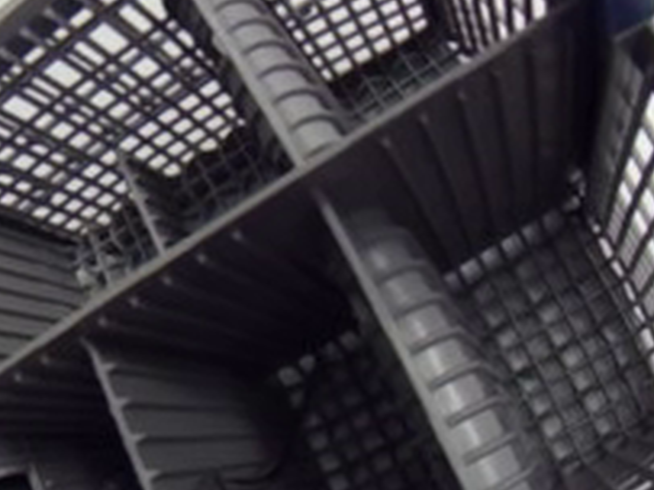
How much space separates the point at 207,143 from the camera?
8.40 inches

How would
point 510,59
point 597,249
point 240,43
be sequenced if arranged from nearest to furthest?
point 510,59 < point 240,43 < point 597,249

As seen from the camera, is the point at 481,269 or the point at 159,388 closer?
the point at 159,388

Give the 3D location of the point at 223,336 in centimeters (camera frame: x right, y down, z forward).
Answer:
(-2.3, 2.1, 16.4)

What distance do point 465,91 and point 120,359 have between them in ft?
0.262

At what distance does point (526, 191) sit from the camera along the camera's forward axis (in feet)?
0.578

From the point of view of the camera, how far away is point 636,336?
7.70 inches

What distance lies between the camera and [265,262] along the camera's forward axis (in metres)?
0.138

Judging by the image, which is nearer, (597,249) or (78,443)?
(78,443)

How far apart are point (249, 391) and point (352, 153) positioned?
3.84 inches

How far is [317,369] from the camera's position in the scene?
22.0 cm

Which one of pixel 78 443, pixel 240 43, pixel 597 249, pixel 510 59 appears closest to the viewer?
pixel 510 59

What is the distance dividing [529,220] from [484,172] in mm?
59

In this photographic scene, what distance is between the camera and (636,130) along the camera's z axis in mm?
129

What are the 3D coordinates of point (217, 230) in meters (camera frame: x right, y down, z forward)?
(-0.018, -0.002, 0.117)

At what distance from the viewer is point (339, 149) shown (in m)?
0.113

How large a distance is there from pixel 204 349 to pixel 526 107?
0.292 ft

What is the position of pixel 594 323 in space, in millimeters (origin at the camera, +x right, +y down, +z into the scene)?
(78, 21, 202)

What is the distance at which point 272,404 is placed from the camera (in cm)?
20.3

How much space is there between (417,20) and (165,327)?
0.124 metres

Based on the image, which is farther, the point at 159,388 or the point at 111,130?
the point at 111,130

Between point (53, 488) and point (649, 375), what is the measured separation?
163 millimetres

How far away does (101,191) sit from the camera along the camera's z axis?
0.213 meters
